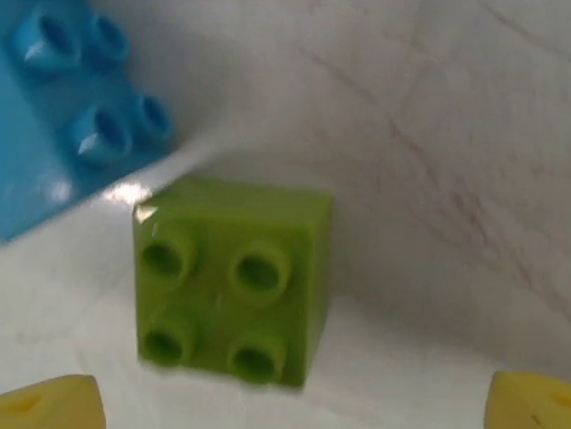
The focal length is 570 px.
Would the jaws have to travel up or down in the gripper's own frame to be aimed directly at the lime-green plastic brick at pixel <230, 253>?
Up.

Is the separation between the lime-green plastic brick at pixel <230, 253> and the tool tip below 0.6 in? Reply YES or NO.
NO.

